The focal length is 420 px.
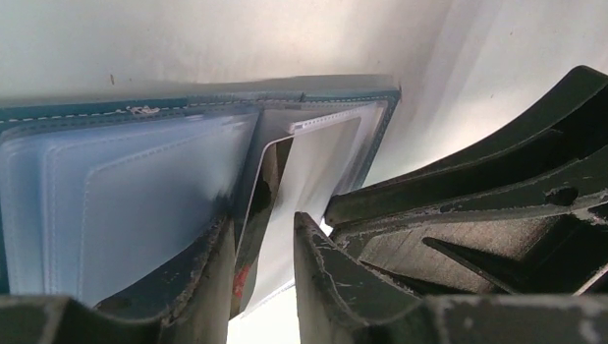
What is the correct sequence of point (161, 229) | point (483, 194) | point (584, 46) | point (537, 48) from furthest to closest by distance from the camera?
1. point (584, 46)
2. point (537, 48)
3. point (483, 194)
4. point (161, 229)

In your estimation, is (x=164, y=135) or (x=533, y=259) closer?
(x=164, y=135)

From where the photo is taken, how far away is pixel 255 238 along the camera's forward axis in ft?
0.520

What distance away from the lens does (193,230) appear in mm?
133

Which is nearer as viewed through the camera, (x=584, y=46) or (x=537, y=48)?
(x=537, y=48)

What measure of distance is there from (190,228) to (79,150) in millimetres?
49

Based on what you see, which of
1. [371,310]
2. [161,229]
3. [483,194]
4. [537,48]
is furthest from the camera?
[537,48]

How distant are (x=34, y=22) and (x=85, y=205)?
1.69 inches

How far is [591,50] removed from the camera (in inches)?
14.63

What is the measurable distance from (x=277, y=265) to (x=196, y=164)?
0.082 metres

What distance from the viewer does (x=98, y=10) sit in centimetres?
8.9

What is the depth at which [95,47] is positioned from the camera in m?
0.092

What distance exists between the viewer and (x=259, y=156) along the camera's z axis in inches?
5.35

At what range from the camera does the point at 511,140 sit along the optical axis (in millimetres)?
179

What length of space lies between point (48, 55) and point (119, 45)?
0.016 meters

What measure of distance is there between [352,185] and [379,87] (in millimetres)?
46

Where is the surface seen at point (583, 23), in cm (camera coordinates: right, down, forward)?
(20.1, -10.8, 32.1)

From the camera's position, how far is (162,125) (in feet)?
0.347

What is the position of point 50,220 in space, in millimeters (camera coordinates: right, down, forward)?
(-59, 11, 93)

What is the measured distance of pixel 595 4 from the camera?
12.56 inches

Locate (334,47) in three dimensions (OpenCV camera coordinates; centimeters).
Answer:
(1.0, -4.4, 14.9)

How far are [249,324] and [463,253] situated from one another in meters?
0.107

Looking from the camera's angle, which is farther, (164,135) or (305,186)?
(305,186)
